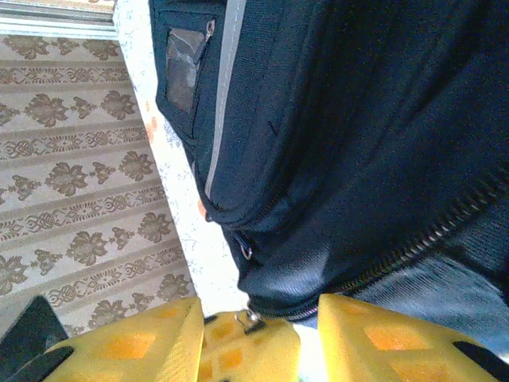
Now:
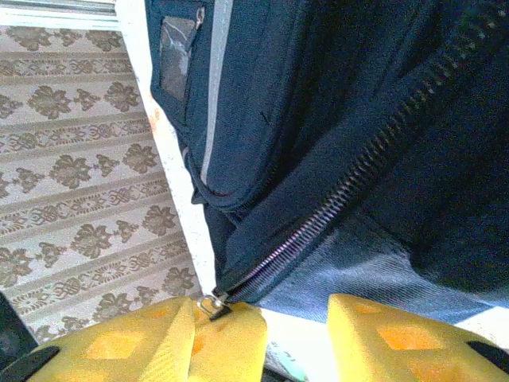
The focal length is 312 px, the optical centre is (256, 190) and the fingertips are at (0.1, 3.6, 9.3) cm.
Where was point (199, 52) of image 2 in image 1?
[207, 63]
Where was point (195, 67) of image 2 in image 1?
[203, 79]
